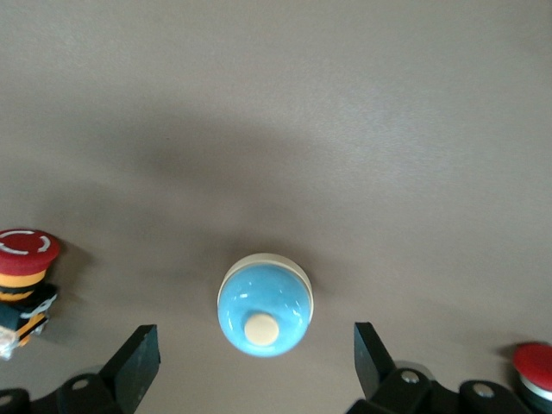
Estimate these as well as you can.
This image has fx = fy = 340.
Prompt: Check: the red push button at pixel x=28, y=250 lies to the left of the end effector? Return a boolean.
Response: true

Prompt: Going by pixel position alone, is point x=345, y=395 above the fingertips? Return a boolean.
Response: false

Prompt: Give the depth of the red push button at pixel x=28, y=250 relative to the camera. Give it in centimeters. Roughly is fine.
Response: 20

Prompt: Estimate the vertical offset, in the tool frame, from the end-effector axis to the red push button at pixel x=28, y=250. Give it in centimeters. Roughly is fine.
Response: 3 up

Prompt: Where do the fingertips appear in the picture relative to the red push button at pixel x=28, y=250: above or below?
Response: below

